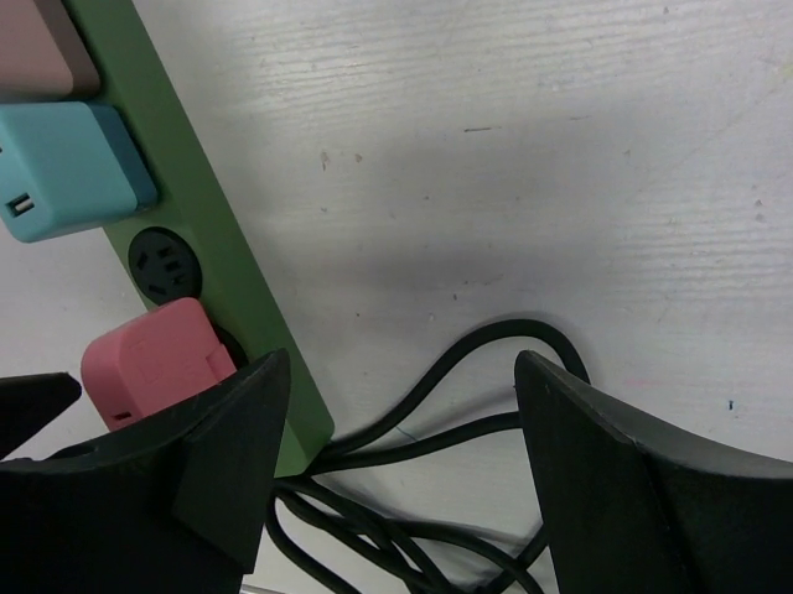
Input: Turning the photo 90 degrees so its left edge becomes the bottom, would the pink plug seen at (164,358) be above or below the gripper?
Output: Below
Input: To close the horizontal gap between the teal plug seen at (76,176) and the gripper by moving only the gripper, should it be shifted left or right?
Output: Left
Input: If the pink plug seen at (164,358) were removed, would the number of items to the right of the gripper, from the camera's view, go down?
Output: No
